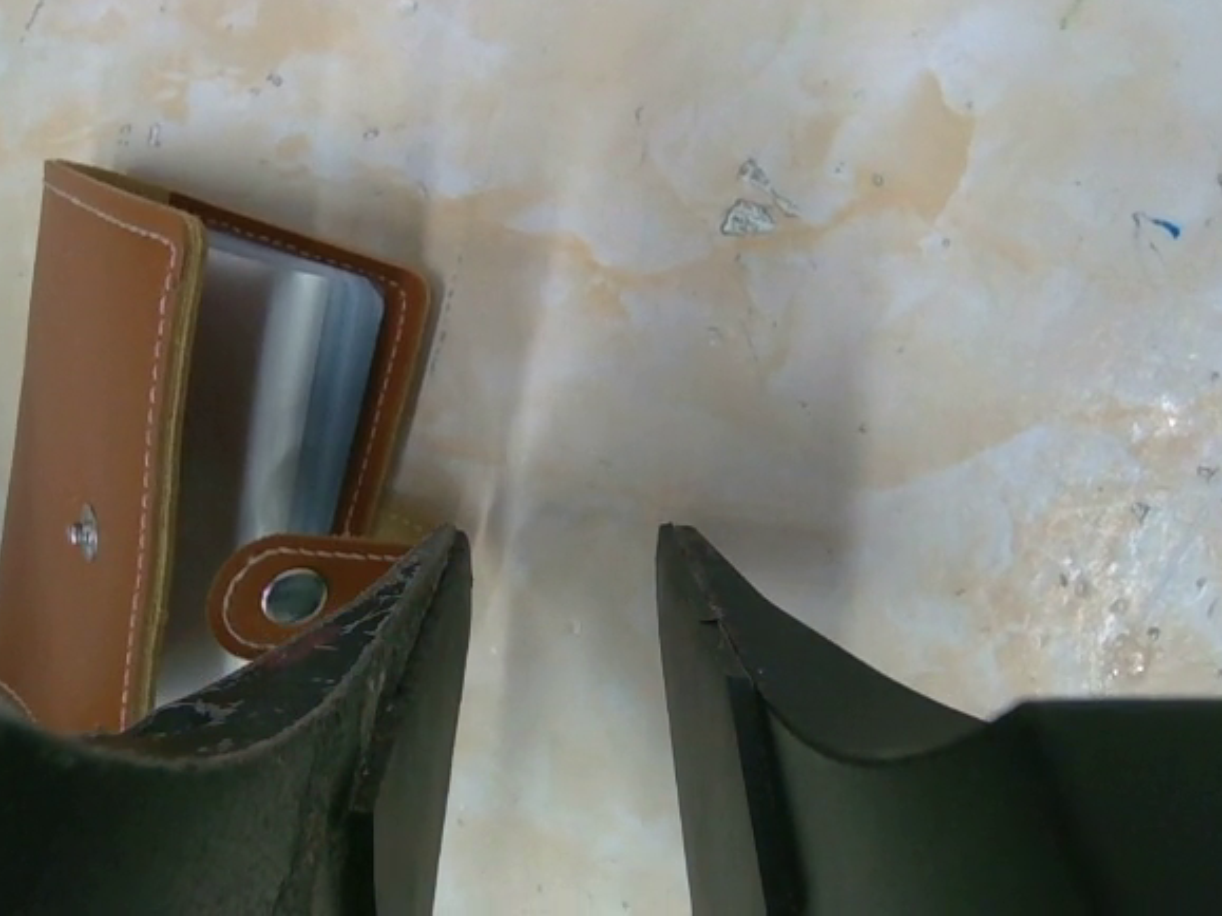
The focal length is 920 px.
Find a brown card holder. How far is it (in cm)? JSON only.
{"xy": [89, 598], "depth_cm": 14.0}
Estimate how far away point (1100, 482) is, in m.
0.133
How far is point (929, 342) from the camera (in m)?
0.138
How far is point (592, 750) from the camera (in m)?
0.161
